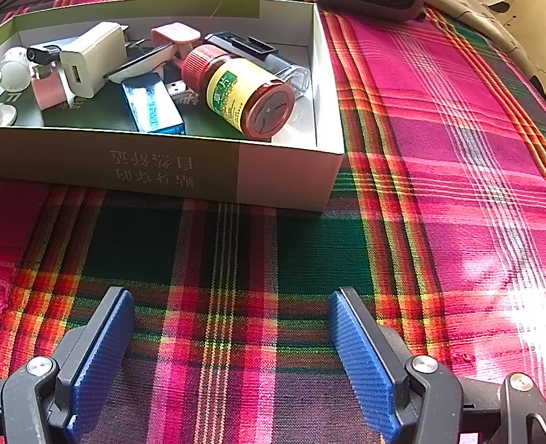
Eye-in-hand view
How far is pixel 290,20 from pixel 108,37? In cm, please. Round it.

12

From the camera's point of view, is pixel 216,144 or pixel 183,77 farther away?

pixel 183,77

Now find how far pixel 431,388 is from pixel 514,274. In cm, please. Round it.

11

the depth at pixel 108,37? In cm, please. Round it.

17

